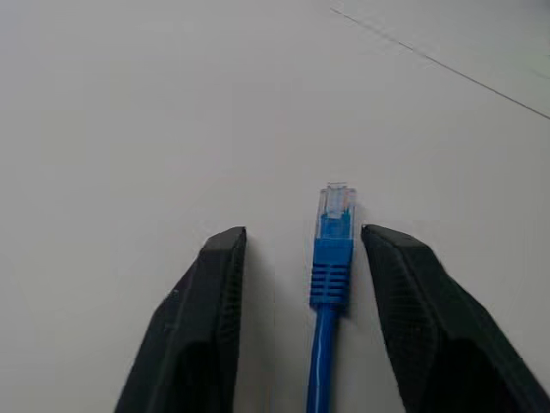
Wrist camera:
How distant is the surface at (300, 224) from the blue plug at pixel (333, 245)?
0.015 m.

depth from camera for the surface at (299, 319)
0.091 m.

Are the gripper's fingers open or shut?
The gripper's fingers are open.

For this photo, is the blue plug at pixel (333, 245) or the surface at (206, 267) closer to the camera?
The surface at (206, 267).

I want to know how far the surface at (350, 304) is from the camera.
0.097 m.

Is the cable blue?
Yes, it is blue.

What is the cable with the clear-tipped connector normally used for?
It is normally used to connect a device to a wired computer network.

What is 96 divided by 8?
96 divided by 8 is 12.

